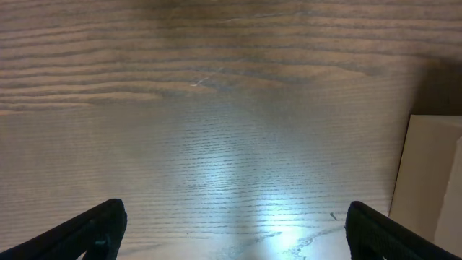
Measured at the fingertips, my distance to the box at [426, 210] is 23 cm.
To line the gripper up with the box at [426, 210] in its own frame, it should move 19 cm to the right and 10 cm down.
